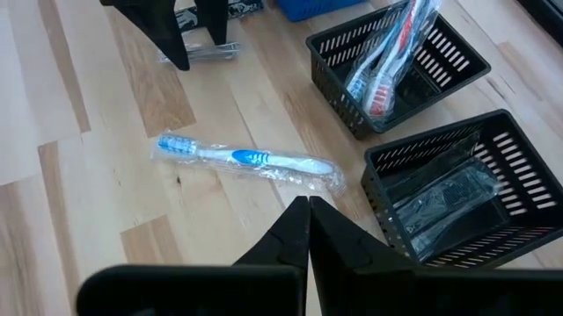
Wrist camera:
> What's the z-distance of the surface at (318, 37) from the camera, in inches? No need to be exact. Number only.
10
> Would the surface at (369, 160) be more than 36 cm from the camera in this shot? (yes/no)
no
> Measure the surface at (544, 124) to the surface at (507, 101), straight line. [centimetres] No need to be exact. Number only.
5
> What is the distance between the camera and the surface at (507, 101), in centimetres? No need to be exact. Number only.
34
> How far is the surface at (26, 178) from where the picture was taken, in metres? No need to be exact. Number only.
0.23
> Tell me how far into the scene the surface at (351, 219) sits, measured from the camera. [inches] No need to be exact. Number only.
10
